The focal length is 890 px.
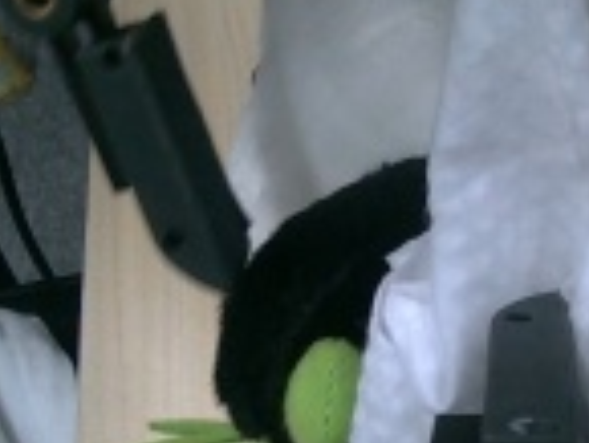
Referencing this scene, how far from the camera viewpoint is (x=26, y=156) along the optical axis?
127.4 centimetres

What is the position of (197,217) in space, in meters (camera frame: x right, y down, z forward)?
(-0.014, 0.000, 0.143)

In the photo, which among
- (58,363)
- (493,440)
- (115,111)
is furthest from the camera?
(58,363)

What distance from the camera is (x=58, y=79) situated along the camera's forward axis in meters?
1.337

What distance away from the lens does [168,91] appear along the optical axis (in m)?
0.141

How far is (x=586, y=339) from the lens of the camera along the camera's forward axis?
0.286 ft

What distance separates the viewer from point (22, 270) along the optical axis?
3.818 ft

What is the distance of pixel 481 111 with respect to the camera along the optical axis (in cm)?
9.6

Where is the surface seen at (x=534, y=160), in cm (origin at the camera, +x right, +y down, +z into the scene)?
(2.6, -0.7, 9.3)

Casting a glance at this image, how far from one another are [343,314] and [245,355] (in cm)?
1.7

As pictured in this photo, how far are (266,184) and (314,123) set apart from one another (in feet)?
0.054

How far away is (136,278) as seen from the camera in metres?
0.311

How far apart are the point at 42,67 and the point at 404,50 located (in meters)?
1.254

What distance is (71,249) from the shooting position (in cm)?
117.3

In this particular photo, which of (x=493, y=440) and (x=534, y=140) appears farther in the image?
(x=534, y=140)

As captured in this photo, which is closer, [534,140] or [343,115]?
[534,140]

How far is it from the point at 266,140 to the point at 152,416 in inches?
4.92

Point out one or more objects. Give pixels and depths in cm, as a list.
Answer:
- white tissue (538,221): 9.3 cm
